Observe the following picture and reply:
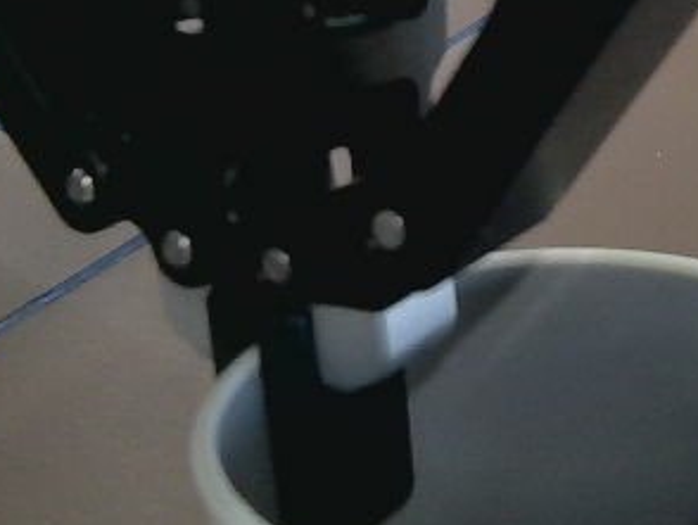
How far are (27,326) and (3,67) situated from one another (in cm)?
38.8

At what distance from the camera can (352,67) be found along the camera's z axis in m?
0.142

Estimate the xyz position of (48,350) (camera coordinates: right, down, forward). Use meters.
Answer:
(-0.137, 0.039, 0.529)

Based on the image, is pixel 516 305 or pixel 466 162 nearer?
pixel 466 162

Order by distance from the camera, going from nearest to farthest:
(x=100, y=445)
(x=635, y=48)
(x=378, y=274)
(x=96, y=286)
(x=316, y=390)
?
(x=635, y=48) → (x=378, y=274) → (x=316, y=390) → (x=100, y=445) → (x=96, y=286)

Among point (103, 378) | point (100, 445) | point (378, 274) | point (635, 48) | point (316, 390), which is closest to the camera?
point (635, 48)

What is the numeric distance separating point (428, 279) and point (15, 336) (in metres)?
0.431

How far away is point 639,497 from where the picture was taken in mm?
174

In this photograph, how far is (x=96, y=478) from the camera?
0.464m

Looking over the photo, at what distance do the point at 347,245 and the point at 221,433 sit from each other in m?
0.038

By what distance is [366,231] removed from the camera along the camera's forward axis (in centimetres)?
14.6

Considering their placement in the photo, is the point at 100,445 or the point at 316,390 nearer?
the point at 316,390

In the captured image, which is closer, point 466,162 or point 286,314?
point 466,162

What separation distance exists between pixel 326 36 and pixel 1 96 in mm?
60

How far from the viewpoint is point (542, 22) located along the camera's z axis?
11.7 cm

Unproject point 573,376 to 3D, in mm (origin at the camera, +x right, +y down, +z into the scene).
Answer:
(35, 18, 170)

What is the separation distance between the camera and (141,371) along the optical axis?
512mm

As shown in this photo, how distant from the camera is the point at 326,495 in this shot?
17.8 cm

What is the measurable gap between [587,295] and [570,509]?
0.040 meters

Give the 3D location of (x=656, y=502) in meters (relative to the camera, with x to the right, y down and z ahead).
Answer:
(0.048, 0.038, 0.172)

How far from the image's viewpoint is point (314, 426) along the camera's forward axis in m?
0.172

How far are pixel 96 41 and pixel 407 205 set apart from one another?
55 mm

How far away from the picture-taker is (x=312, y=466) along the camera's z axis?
175 millimetres
